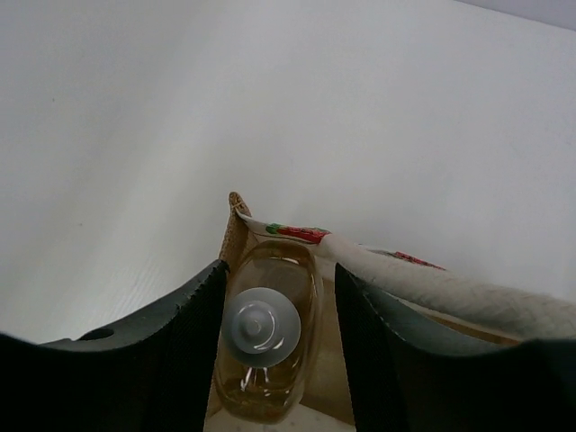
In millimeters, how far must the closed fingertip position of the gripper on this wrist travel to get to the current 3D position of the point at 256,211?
194

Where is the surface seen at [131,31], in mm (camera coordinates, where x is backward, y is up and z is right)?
(-417, 224, -187)

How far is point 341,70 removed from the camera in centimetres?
38.4

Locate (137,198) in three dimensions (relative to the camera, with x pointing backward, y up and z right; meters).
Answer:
(-0.350, 0.021, -0.150)

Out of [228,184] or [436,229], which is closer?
[436,229]

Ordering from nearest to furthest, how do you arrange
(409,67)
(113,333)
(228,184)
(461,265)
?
(113,333) < (461,265) < (228,184) < (409,67)

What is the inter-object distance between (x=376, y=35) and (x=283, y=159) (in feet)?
0.61

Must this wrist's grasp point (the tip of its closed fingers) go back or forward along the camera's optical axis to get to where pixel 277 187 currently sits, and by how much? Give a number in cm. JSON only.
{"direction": "forward", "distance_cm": 19.7}

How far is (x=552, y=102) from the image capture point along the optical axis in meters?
0.36

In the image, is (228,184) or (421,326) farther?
(228,184)

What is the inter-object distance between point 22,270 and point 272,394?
11.77 inches

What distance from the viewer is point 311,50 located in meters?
0.40

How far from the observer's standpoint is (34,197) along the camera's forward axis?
0.36 m

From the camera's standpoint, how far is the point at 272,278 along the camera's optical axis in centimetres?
18.2

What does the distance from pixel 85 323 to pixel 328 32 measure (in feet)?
1.29

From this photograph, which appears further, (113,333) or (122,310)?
(122,310)

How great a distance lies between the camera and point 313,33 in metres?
0.40

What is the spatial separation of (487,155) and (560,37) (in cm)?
17.3

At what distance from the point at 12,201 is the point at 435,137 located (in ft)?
1.43

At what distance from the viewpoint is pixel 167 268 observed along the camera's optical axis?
32.7cm

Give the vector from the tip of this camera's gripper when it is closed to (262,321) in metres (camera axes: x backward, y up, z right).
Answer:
(0.008, -0.021, -0.007)

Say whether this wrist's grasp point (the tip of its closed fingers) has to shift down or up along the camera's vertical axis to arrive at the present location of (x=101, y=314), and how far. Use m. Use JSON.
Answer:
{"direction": "down", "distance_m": 0.066}

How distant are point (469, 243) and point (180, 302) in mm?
295

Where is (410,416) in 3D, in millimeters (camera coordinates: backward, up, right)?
(-63, -36, 22)

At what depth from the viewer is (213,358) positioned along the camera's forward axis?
0.12m

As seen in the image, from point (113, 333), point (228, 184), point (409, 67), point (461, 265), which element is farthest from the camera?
point (409, 67)

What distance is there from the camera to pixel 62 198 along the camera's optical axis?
0.35 meters
